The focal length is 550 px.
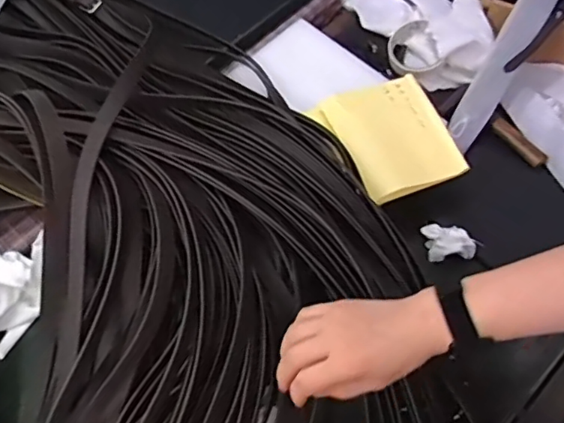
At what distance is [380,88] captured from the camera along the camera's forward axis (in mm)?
697

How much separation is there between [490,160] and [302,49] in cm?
28.7

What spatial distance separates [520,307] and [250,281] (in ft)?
0.872

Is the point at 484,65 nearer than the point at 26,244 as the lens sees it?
No

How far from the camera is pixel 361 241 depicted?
58.1 centimetres

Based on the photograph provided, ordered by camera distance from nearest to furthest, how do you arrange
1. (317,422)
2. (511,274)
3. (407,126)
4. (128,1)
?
1. (511,274)
2. (317,422)
3. (407,126)
4. (128,1)

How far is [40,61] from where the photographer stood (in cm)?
70.4

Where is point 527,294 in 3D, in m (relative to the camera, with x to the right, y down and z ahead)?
(0.186, 0.063, 0.425)

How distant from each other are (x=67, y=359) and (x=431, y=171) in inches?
17.88

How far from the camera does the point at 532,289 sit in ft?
1.390

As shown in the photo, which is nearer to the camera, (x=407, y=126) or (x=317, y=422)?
(x=317, y=422)

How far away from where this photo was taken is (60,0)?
0.765 meters

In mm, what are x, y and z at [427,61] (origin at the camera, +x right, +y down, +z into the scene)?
(208, -215, 795)

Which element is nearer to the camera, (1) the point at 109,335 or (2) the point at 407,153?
(1) the point at 109,335

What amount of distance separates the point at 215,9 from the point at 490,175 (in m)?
0.567

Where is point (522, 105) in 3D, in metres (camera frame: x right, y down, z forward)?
(0.315, -0.139, 0.734)

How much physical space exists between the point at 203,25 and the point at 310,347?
73.7cm

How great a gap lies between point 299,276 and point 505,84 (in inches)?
15.80

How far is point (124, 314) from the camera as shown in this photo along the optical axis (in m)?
0.590

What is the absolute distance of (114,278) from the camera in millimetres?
586

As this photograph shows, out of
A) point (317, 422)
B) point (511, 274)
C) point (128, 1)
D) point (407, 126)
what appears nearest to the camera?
point (511, 274)

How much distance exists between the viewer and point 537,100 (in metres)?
0.735

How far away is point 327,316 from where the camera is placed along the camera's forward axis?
47.4cm
